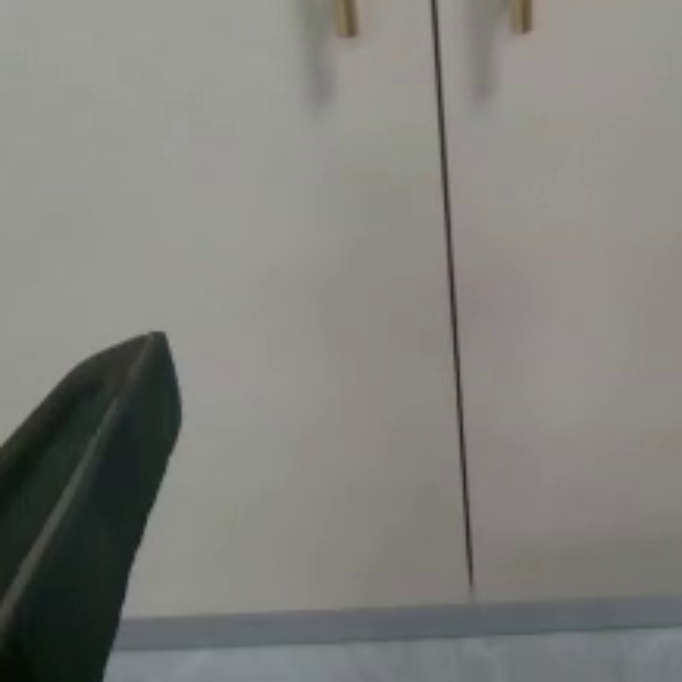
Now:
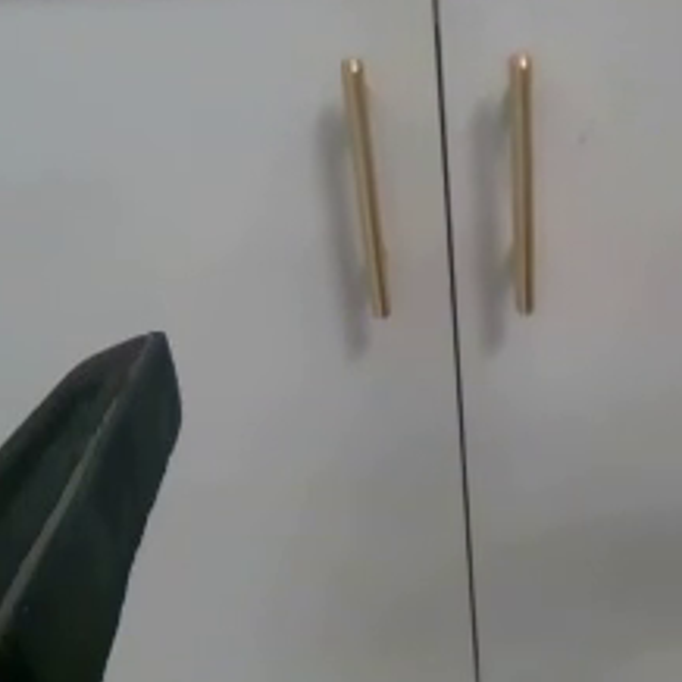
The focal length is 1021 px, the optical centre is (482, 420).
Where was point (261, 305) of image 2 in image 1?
[205, 35]
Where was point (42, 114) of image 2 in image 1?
out of view
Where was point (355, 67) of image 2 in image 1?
out of view
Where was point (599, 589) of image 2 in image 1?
[608, 431]
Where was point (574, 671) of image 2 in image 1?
[579, 539]
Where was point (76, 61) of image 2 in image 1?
out of view
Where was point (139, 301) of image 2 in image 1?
[59, 30]
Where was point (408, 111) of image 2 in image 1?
out of view
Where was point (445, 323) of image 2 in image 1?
[426, 64]
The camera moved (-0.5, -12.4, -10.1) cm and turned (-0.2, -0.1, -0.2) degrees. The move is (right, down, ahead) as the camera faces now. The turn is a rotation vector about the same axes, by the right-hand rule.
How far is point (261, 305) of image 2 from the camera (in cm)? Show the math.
Same point in image 1: (205, 35)
Lens distortion: small
Corrected for the turn = (205, 35) rotated by (0.2, 0.1, 0.2) degrees = (208, 30)
Parallax in y = 30 - 305 = -275 px
Pixels from centre = 30 - 420 = -390 px
Depth = (focal length * move down - pixels from centre * move ahead) / parallax = (1021 * (-12.4) - (-390) * (-10.1)) / (-275) = (-12660.4 - 3939) / (-275) = -16599.4 / (-275) = 60.4 cm
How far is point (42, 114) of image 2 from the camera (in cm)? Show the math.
Same point in image 1: out of view, so can't triangulate
Estimated depth: about 51.7 cm
